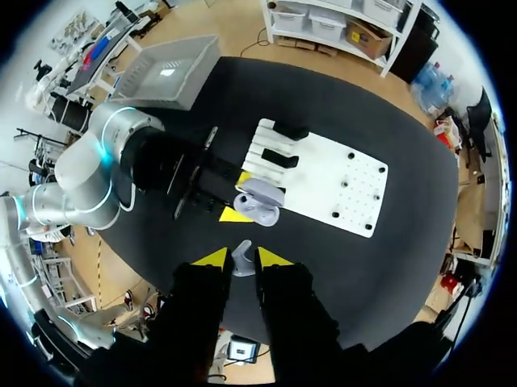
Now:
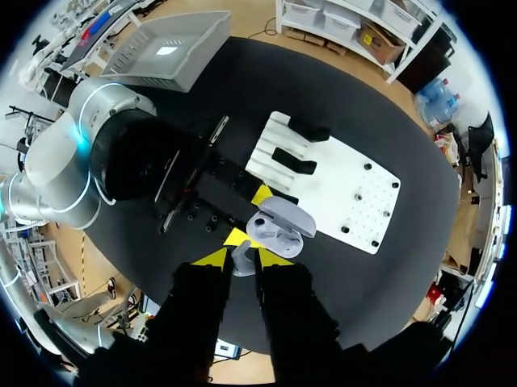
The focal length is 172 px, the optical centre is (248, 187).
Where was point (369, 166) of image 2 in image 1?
[352, 155]
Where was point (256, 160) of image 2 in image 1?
[250, 161]
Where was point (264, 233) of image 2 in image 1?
[247, 207]
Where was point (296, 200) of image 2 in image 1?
[284, 189]
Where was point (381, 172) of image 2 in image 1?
[366, 159]
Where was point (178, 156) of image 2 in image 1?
[183, 158]
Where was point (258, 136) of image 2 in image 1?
[251, 141]
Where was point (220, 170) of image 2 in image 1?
[213, 165]
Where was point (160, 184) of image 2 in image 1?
[170, 182]
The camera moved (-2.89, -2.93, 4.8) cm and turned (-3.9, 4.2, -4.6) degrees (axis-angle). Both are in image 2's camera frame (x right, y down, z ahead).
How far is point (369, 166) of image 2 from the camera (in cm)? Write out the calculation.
Same point in image 1: (352, 155)
Lens distortion: too large to triangulate
Depth ≈ 24.7 cm
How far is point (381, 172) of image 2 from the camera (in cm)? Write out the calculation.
Same point in image 1: (366, 159)
Lens distortion: too large to triangulate
Depth ≈ 25.1 cm
